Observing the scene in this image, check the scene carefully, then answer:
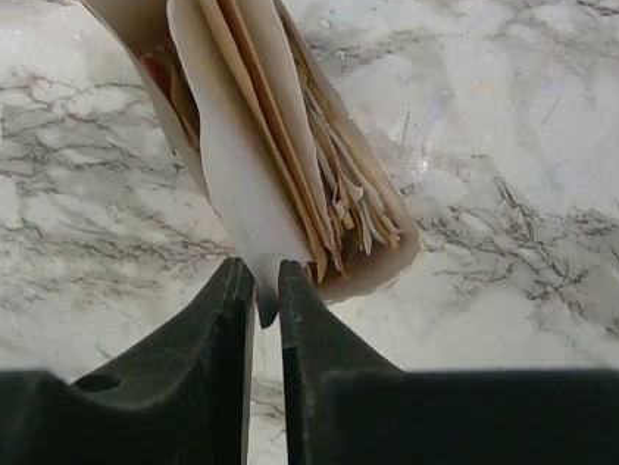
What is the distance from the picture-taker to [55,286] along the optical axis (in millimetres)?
324

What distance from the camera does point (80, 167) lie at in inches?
12.40

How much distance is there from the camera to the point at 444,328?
341mm

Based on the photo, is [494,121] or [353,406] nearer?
[353,406]

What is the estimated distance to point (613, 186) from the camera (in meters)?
0.335

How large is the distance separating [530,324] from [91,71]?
28.8cm

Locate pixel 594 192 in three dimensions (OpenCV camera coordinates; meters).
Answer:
(0.163, -0.023, 0.335)

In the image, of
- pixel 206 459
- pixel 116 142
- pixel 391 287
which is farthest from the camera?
pixel 391 287

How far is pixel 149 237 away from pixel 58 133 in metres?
0.077

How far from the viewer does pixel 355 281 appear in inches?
7.66

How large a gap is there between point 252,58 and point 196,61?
0.046 feet

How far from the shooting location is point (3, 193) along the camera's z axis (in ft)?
1.032

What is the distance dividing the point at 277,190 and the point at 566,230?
9.37 inches

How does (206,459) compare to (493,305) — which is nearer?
(206,459)

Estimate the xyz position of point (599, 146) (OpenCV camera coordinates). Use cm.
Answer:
(16.5, -4.9, 33.1)

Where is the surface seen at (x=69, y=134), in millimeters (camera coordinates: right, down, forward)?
(-133, -54, 312)

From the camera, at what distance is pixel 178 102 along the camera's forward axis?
0.617 ft

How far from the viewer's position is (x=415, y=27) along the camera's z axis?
1.032 feet

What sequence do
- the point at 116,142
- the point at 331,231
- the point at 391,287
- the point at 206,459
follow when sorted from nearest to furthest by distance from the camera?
the point at 206,459
the point at 331,231
the point at 116,142
the point at 391,287

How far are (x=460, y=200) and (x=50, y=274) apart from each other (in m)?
0.237

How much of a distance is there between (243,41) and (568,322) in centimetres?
28.4

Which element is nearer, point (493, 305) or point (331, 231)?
point (331, 231)

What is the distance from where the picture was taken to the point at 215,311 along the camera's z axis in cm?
10.5
